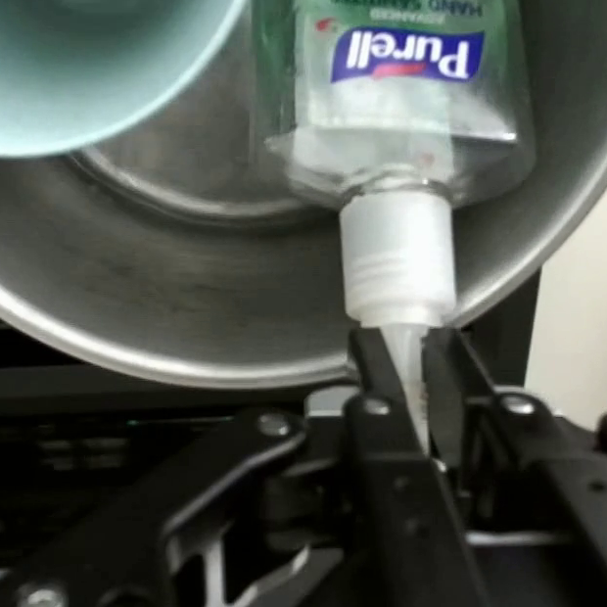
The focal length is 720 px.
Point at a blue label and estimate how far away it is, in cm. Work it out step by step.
Location: (379, 53)
Edges: (334, 54), (481, 54)
Size in pixels = 481 - 334 = 147 px
True size ~ 3.9 cm
Distance from the camera = focal length * true size / size in pixels = 720 * 3.9 / 147 = 19.1 cm
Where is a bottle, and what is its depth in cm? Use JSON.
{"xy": [393, 92], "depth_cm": 18.2}
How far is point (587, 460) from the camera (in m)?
0.104
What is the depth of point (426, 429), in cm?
16.3
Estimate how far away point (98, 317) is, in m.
0.190
